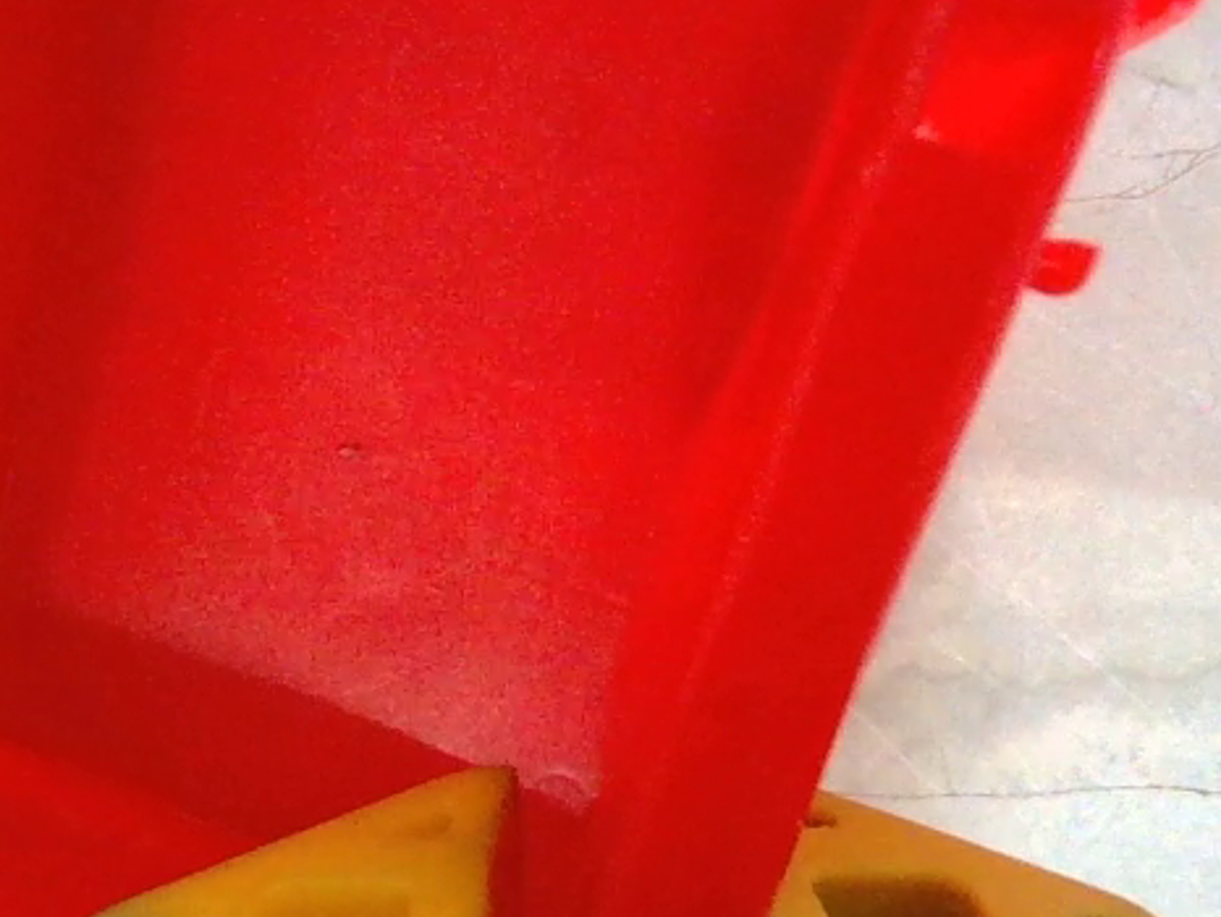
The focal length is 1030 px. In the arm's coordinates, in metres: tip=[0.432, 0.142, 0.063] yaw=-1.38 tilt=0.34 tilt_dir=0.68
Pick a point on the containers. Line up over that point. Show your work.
Containers: at (292, 331)
Where the gripper would land: (659, 647)
Error right in the picture ≈ -0.050 m
Error up in the picture ≈ 0.041 m
Picture right, in the arm's axes = (cos(yaw), sin(yaw)) = (cos(-1.38), sin(-1.38)) = (0.190, -0.982)
Picture up, in the arm's axes = (-sin(yaw), cos(yaw)) = (0.982, 0.190)
Move = error right × picture right + error up × picture up = -0.050 × (0.190, -0.982) + 0.041 × (0.982, 0.190) = (0.031, 0.057) m
Target = tip + move = (0.432, 0.142) + (0.031, 0.057) = (0.463, 0.199) m
Length of the move = √(0.031² + 0.057²) = 0.065 m
Already lined up (within 0.02 m)? 0.065 ≥ 0.02, so no
